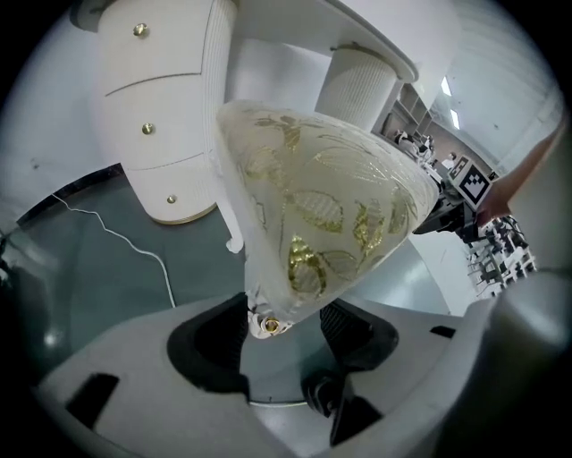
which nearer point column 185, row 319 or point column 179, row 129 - Point column 185, row 319
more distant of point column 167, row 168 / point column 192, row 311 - Point column 167, row 168
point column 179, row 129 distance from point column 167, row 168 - 133 millimetres
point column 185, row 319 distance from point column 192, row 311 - 6 millimetres
